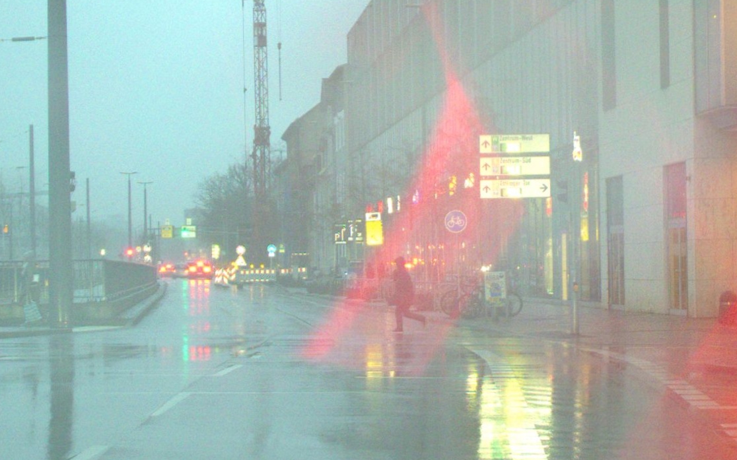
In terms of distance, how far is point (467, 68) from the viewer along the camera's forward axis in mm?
56872

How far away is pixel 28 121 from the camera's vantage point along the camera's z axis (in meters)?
39.6

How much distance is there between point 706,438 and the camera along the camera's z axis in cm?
5626

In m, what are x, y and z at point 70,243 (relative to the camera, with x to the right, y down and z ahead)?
(-6.01, 0.27, 45.67)

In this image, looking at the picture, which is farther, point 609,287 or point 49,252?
point 609,287

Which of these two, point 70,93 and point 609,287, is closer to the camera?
point 70,93

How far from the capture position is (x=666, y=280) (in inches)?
2229

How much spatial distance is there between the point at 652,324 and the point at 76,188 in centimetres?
1737

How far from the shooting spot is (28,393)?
3959 centimetres

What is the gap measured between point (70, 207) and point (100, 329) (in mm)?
2903

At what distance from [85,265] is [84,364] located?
6.53ft

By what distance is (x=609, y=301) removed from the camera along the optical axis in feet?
186

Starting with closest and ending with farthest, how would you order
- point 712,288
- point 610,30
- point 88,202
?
point 88,202 < point 712,288 < point 610,30

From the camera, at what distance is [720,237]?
51.1 m

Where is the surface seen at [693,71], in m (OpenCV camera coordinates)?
(7.60, -3.67, 53.09)

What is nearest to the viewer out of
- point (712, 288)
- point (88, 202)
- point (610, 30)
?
point (88, 202)

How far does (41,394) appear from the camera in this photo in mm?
39460

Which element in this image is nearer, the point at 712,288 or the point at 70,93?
the point at 70,93

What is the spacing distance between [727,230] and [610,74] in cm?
713

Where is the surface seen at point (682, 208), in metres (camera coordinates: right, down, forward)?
(7.54, -0.50, 54.53)

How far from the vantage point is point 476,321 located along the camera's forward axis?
186ft

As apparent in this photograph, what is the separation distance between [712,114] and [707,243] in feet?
9.57

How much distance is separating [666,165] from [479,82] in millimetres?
5087
